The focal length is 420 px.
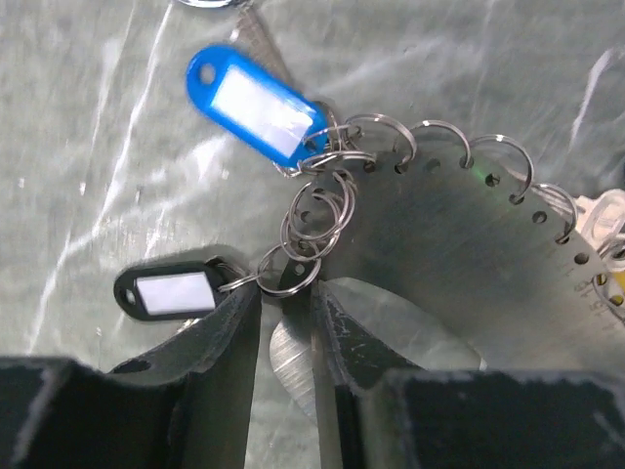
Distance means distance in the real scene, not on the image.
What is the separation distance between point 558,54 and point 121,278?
16.1 cm

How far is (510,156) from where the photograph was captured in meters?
0.14

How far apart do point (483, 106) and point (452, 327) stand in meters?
0.08

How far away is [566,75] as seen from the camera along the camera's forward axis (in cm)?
12.6

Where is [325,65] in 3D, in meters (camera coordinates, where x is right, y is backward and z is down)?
(0.004, -0.129, -0.052)

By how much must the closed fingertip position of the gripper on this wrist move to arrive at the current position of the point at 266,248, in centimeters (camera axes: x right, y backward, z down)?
(-0.7, -0.1, -1.3)

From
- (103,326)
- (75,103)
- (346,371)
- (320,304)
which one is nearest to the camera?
(346,371)

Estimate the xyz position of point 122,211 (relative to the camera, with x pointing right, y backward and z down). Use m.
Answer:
(-0.068, -0.148, -0.008)

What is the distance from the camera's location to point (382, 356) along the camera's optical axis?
3.19 inches

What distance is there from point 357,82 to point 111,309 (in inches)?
4.85

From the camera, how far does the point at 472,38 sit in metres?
0.12

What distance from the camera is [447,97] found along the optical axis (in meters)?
0.13

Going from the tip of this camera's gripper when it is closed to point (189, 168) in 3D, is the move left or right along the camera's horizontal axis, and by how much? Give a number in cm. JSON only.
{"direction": "left", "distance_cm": 3.2}

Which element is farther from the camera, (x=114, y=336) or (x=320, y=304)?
(x=114, y=336)

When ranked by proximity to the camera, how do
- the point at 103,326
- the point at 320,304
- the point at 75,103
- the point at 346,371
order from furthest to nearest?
1. the point at 103,326
2. the point at 75,103
3. the point at 320,304
4. the point at 346,371

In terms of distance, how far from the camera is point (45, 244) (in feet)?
0.51

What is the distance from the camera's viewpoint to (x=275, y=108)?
13.0 cm

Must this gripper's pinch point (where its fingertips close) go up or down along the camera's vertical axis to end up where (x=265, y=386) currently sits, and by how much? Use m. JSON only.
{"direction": "down", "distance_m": 0.042}

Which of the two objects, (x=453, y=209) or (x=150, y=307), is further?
(x=150, y=307)

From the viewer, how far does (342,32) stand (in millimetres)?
126

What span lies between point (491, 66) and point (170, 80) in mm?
99

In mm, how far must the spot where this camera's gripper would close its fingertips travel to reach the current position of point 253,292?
24

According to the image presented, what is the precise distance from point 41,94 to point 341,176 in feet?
0.34

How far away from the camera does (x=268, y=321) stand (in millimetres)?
159

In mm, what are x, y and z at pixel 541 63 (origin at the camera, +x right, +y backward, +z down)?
(68, -126, -50)

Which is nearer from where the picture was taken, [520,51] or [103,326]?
[520,51]

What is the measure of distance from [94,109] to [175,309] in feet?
0.24
